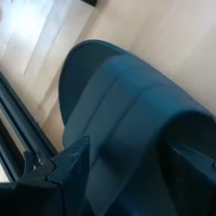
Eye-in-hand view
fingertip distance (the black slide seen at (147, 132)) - 1.0 inches
